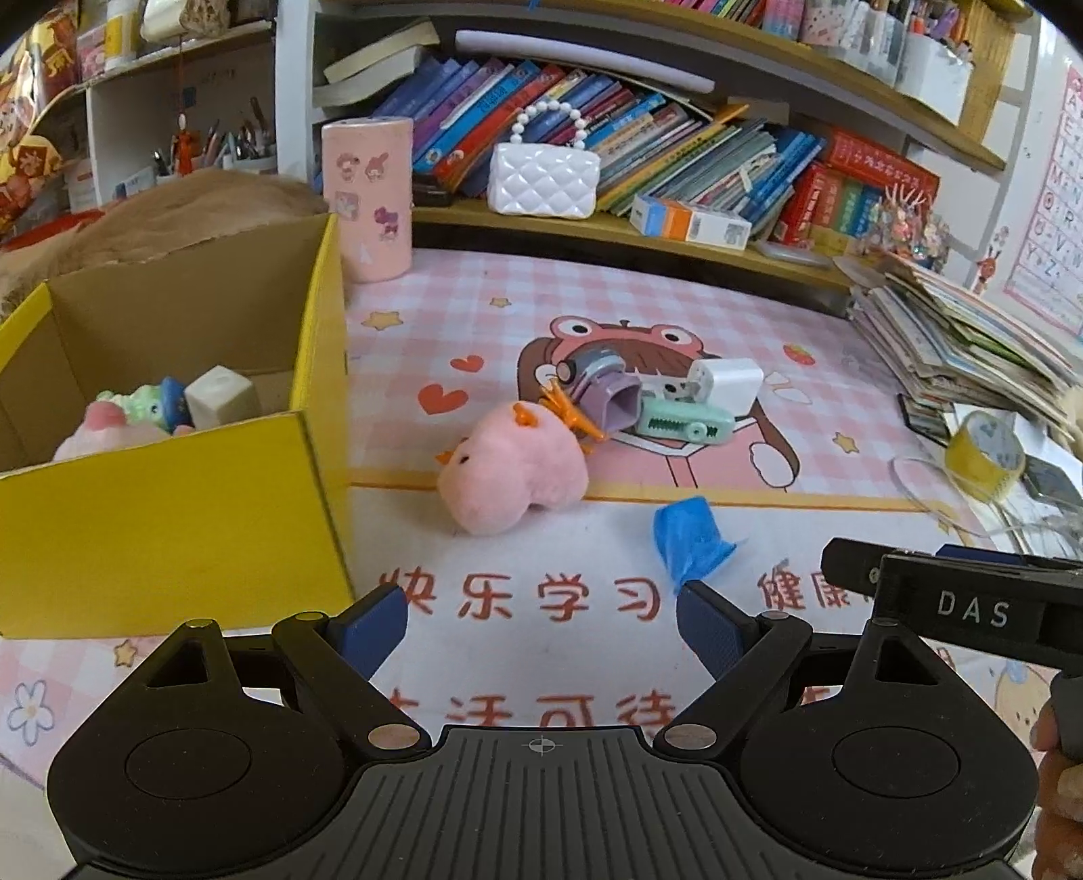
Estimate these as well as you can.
Input: What is the 3D position of the pink plush toy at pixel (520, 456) relative to the camera, given as x, y, z in mm with axes x right, y down, z forward?
Output: (-11, -5, 238)
Input: Camera-frame coordinates of the furry tan animal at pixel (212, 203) (x right, y down, z forward), in mm?
Output: (-305, -242, 343)
